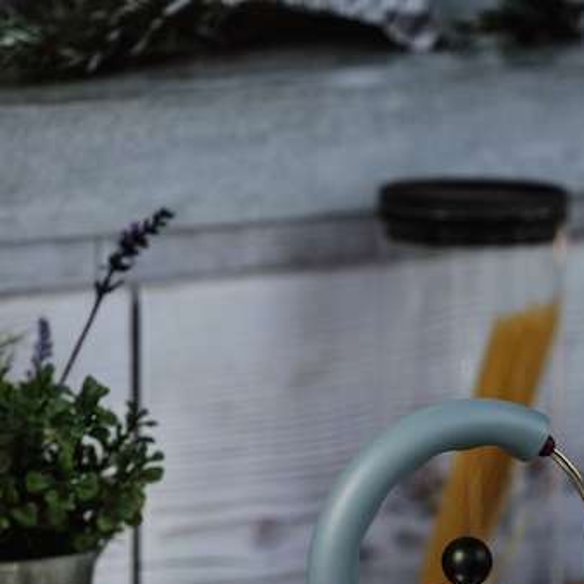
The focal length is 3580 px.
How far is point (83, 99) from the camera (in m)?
1.978
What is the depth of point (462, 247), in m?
2.061
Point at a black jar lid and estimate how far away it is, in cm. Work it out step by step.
Location: (472, 211)
Opposite edges: (379, 209), (565, 211)
Span in pixels = sqrt((565 - 379)^2 + (211 - 209)^2) = 186 px
Physical span: about 10.6 cm
Depth = focal length * physical span / span in pixels = 3580 * 10.6 / 186 = 204.0 cm
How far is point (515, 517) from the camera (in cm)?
209.6
